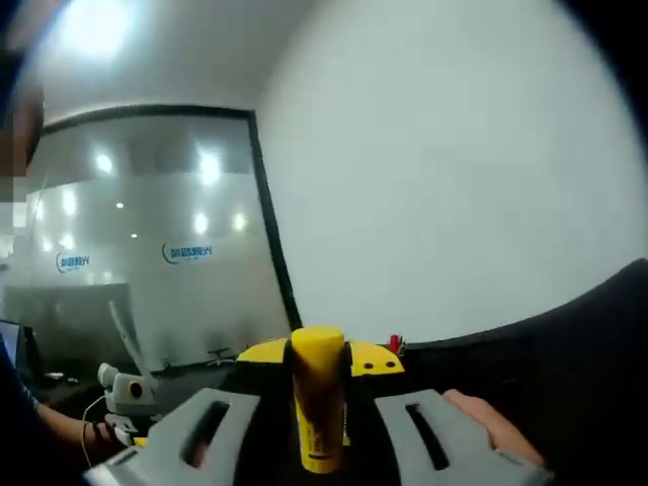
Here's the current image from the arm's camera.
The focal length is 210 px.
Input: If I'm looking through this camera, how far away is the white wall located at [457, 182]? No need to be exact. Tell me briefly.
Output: Estimated at 39 centimetres.
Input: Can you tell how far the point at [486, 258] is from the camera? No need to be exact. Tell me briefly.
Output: Maybe 35 centimetres.
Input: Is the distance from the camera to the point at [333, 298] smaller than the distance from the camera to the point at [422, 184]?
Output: No
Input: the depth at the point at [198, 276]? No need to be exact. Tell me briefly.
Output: 83 centimetres or so.
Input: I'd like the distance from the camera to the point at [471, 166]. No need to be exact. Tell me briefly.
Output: 35 centimetres from the camera.
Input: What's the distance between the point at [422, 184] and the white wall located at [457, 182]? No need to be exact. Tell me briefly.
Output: 9 centimetres
